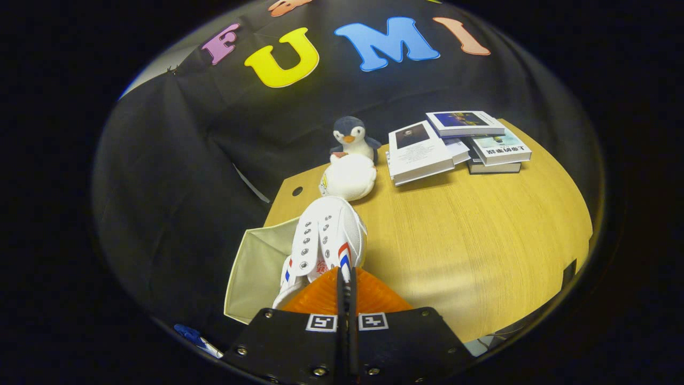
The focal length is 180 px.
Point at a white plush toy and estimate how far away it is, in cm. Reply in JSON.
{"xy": [348, 179], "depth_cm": 47.8}
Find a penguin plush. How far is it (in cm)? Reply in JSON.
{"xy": [359, 145], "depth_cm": 54.1}
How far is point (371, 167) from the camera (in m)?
0.488
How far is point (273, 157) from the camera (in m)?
0.861
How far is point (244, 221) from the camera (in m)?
0.904
